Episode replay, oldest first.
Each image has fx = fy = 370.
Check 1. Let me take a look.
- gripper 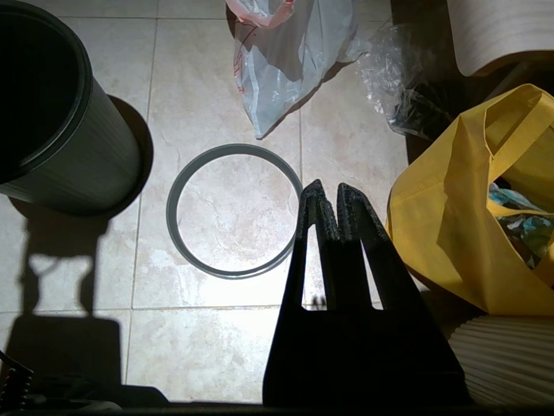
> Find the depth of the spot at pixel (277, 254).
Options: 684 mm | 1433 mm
684 mm
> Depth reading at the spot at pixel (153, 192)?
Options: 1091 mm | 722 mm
722 mm
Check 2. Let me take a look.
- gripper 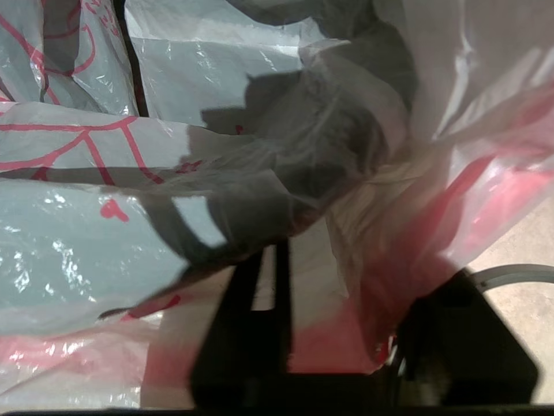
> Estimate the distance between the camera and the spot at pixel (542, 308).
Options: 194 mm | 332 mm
332 mm
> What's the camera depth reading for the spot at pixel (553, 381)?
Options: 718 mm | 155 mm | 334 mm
334 mm
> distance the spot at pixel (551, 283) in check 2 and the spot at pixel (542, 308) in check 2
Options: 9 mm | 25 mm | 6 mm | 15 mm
25 mm
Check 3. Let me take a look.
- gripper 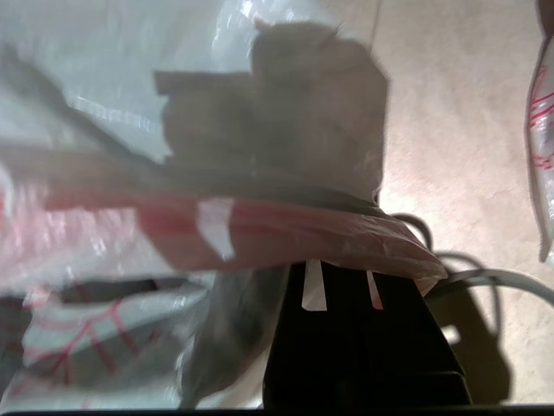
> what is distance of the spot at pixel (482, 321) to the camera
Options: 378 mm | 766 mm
378 mm
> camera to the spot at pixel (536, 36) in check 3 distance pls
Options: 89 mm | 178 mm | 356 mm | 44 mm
356 mm
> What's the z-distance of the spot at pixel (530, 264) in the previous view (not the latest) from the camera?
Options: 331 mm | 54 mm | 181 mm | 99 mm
331 mm
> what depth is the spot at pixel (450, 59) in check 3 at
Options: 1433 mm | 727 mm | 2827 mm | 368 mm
368 mm
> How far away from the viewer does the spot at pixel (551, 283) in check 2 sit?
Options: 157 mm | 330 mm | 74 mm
330 mm
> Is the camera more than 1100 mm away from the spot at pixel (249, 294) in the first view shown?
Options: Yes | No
No
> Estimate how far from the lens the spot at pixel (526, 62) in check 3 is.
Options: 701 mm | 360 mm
360 mm
